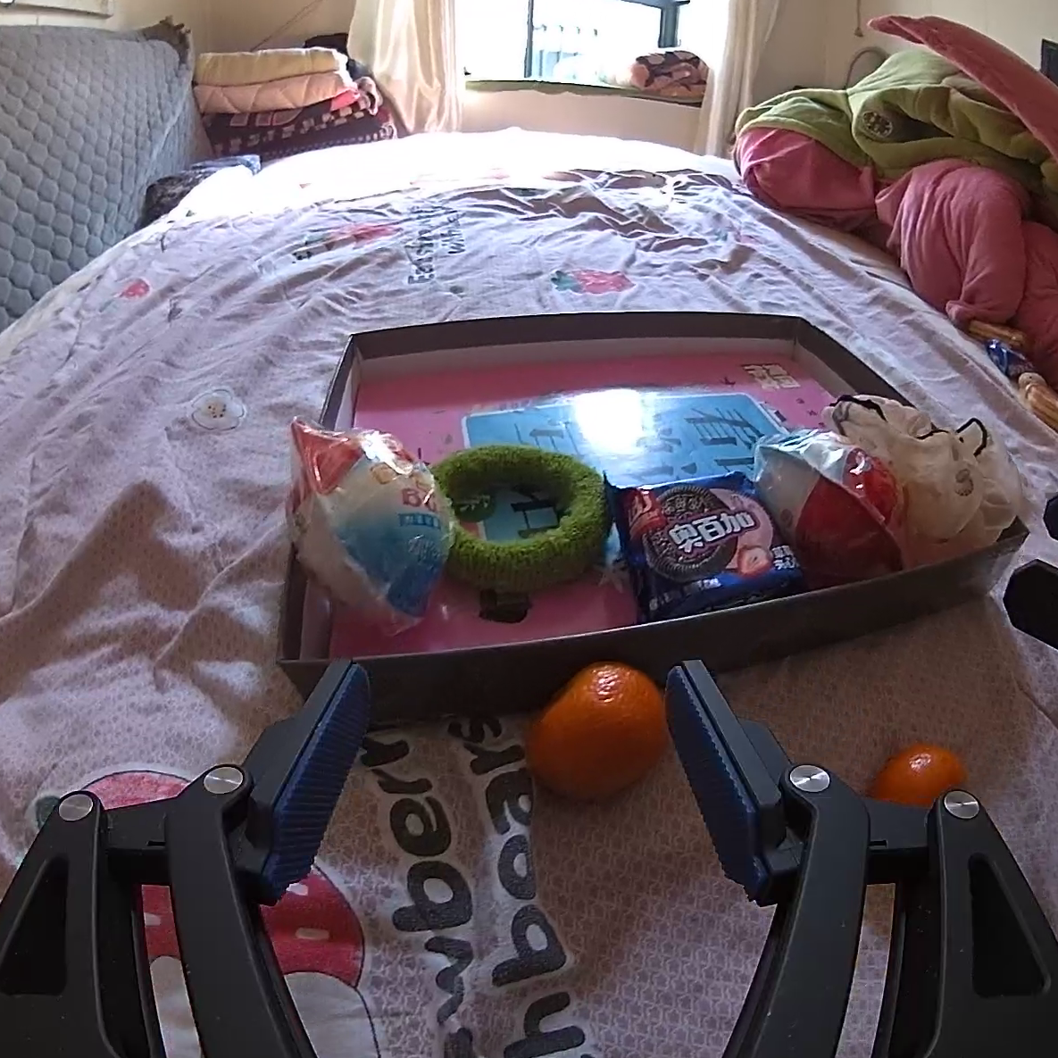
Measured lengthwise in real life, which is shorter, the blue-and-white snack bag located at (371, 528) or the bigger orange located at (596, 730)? bigger orange
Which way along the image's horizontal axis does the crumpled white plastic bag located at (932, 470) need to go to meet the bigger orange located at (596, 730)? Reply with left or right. left
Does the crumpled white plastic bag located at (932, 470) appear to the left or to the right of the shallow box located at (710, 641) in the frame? right
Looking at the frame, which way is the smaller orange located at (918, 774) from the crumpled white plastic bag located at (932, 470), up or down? down
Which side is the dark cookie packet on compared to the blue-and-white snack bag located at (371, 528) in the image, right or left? right
